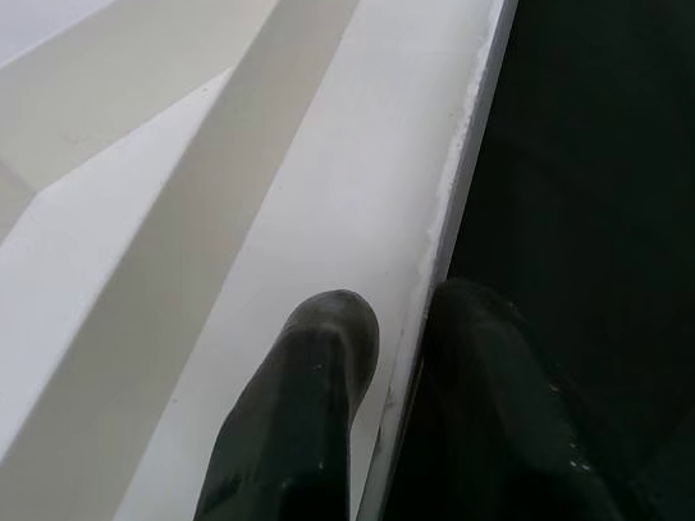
I need the depth offset of pixel (283, 218) relative to pixel (638, 140), please. (in centimeters)
Answer:
That's about 3.2 centimeters.
What's the z-distance of pixel (671, 471) from the camera (centimeters)?
Answer:
The depth is 9.9 centimeters.
Say the depth of pixel (328, 401). (in centimeters)
Answer:
Roughly 6.3 centimeters.
depth of pixel (114, 12)
(in centimeters)
Answer:
Looks like 21.1 centimeters.
Please compare pixel (452, 325) and pixel (303, 161) and say which is nearer to the camera.
Answer:
I'd say pixel (452, 325).
Between pixel (671, 471) and pixel (303, 161), what's the distance (centimeters)?
Answer:
The distance is about 13.9 centimeters.
